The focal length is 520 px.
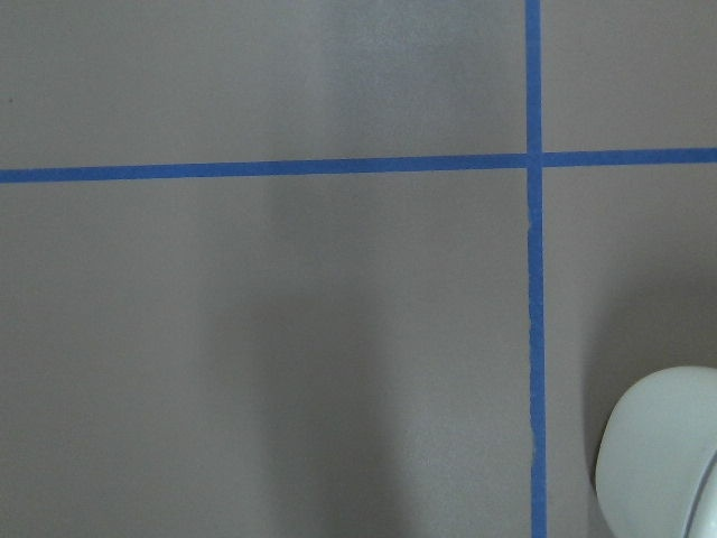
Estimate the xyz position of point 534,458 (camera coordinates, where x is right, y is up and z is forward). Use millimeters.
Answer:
(119, -130, 352)

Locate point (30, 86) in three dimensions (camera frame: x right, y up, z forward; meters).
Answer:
(-0.247, 0.135, 0.387)

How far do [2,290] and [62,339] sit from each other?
0.059 meters

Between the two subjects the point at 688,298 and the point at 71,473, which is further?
the point at 71,473

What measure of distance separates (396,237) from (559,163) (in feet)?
0.397

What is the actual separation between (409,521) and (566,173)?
262mm

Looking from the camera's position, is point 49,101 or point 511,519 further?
point 49,101

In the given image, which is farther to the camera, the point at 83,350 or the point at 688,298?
the point at 83,350

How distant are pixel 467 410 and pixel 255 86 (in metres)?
0.272

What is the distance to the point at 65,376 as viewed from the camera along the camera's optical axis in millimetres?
382

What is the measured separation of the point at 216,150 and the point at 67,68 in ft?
0.431

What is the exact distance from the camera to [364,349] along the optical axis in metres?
0.363

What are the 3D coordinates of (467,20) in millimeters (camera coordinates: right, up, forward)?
(74, 170, 358)

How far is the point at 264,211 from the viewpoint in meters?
0.370

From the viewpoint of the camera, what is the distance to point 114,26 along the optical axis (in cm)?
38.1

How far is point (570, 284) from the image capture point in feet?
1.148

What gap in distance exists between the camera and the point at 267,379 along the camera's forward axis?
369 millimetres

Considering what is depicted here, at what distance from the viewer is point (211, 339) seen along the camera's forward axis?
37.2 cm

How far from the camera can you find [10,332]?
38.6 centimetres

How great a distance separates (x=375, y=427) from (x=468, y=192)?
0.176 m

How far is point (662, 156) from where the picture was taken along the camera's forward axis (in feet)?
1.132
